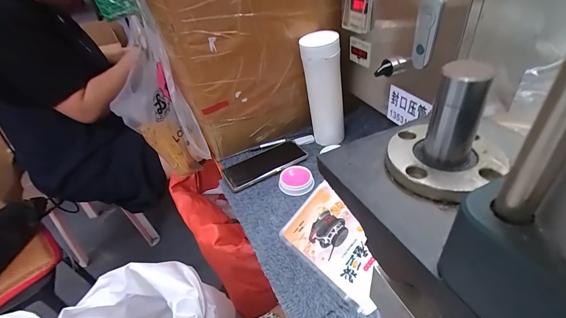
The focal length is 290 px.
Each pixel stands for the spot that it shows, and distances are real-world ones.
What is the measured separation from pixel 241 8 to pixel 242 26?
0.039m

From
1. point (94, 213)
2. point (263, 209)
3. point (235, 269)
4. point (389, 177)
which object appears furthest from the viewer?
point (94, 213)

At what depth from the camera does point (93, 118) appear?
0.828 metres

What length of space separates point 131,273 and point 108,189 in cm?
47.4

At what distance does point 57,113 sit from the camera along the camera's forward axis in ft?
2.705

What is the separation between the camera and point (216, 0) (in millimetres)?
389

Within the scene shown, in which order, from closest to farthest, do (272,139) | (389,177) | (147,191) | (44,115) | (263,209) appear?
(389,177), (263,209), (272,139), (44,115), (147,191)

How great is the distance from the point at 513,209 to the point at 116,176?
1.080m

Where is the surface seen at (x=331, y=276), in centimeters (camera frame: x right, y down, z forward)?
(6.3, 15.4, 38.2)

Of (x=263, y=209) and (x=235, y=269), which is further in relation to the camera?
(x=235, y=269)

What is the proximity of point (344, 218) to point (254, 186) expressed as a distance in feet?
0.584

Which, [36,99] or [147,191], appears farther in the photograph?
[147,191]

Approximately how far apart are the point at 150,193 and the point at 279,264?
2.534 ft

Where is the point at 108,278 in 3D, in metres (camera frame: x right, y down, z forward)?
(-0.388, 0.266, 0.656)

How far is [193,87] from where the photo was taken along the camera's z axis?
0.509 meters

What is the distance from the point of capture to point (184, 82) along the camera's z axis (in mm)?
524

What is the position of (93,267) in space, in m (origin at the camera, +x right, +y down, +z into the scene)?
(-0.818, 0.469, 1.267)

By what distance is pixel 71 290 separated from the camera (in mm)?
1063

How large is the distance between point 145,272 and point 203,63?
454 mm

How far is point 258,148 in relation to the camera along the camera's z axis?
0.612 metres

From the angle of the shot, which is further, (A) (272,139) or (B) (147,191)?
(B) (147,191)

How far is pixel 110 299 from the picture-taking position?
25.64 inches

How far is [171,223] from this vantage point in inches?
50.69
